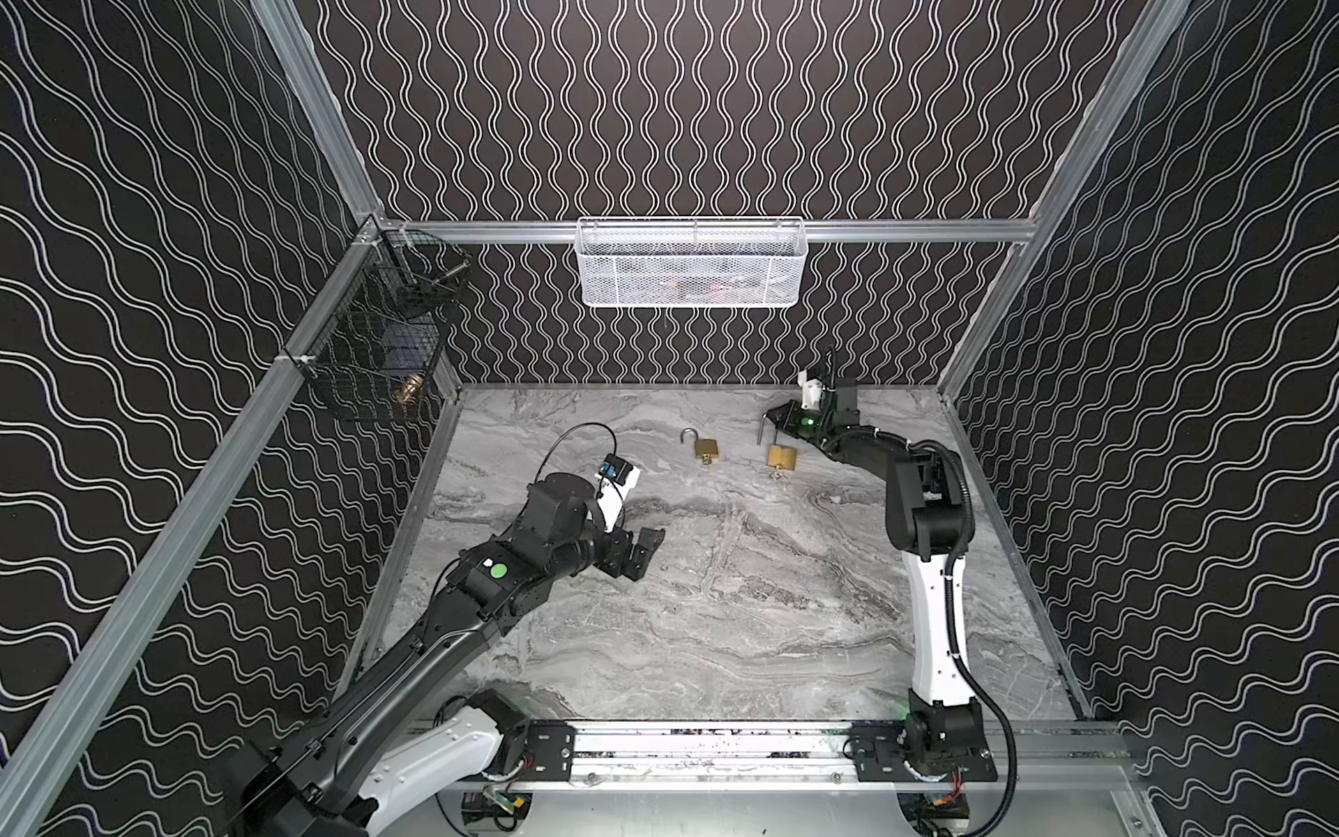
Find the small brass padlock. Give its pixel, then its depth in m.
(705, 450), 1.110 m
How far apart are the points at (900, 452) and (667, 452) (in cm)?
51.1
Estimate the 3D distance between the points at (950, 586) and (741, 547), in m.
0.39
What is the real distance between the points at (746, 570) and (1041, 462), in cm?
56.8
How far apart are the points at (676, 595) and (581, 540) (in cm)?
35.2
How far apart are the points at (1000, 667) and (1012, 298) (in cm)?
69.8
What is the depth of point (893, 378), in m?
1.26
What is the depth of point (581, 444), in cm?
112.0
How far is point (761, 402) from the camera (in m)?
1.20
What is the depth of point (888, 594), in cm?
91.4
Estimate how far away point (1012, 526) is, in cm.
104.2
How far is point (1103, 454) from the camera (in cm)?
80.0
